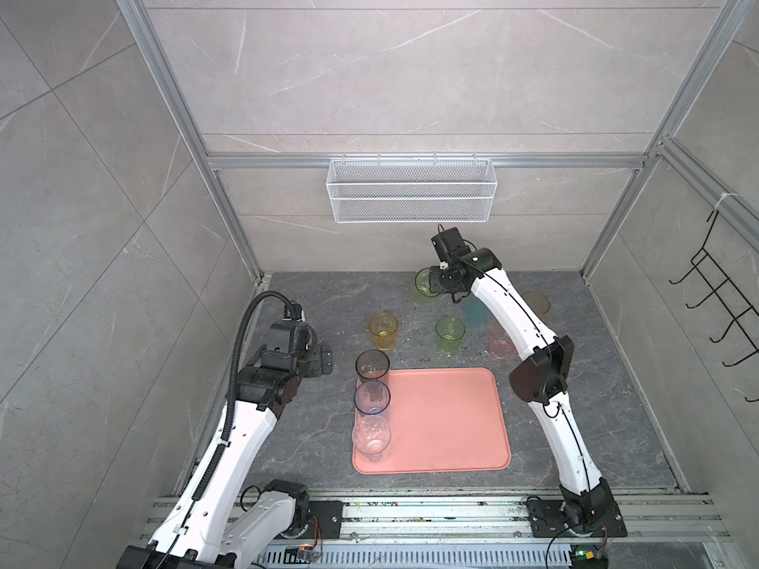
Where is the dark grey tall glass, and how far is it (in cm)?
(370, 362), 85.1 cm
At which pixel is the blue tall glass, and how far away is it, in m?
(371, 399), 0.860 m
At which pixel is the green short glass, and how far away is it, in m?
(449, 334), 1.047 m
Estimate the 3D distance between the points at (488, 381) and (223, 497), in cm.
70.3
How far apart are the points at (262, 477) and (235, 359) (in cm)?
46.4
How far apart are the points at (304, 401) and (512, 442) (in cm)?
54.8
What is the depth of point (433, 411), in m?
0.906
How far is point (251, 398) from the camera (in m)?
0.491
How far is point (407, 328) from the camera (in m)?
1.084
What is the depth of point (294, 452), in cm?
84.7
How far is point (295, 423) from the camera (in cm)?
89.1
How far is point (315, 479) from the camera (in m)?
0.806
